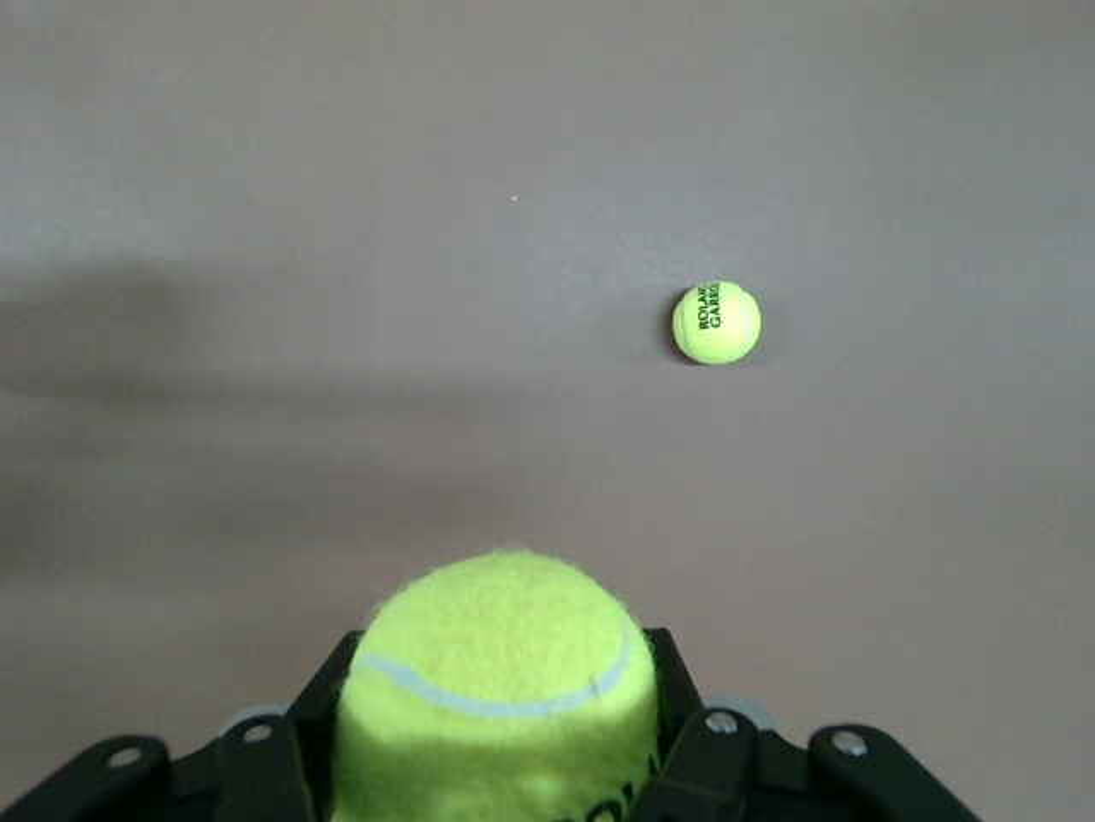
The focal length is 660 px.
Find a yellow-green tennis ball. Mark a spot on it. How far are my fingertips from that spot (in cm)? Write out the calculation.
Where the fingertips would meet: at (507, 655), depth ~ 16.4 cm
Yellow-green tennis ball: at (500, 701), depth ~ 10.7 cm
Ahead = object depth - fingertip depth = 10.7 - 16.4 = -5.7 cm
Right of the fingertips ~ 0.3 cm
Down from the fingertips ~ -1.3 cm
Straight-line distance = sqrt(ahead**2 + right**2 + down**2) = sqrt((-5.7)**2 + 0.3**2 + (-1.3)**2) = 5.9 cm
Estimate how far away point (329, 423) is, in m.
0.570
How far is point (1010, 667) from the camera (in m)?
0.623
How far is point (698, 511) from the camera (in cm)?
59.2
